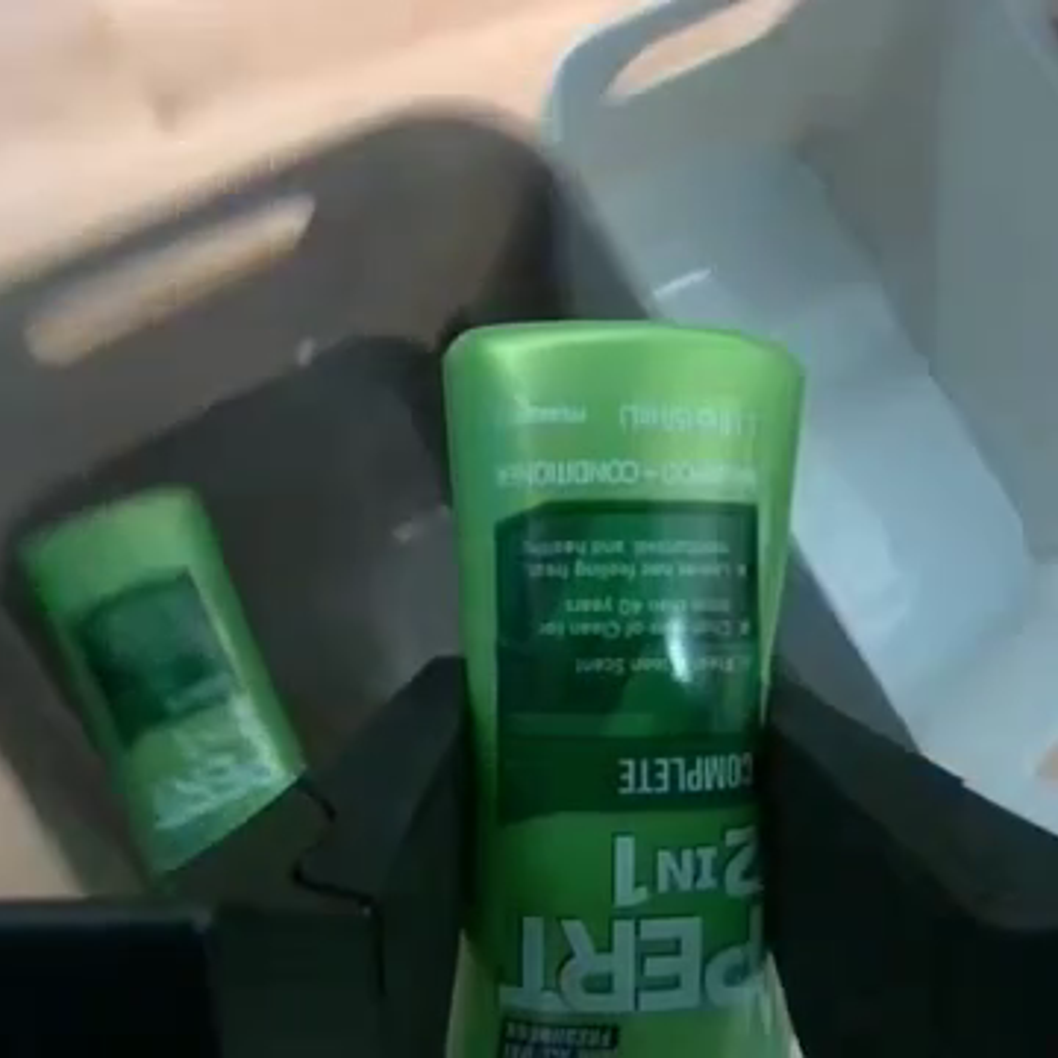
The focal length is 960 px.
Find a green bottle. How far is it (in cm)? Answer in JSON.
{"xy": [124, 568], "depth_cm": 19.0}
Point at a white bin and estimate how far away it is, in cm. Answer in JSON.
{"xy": [868, 195], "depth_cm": 28.7}
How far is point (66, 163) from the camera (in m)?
0.232
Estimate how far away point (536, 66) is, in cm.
28.0
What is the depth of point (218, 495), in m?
0.225
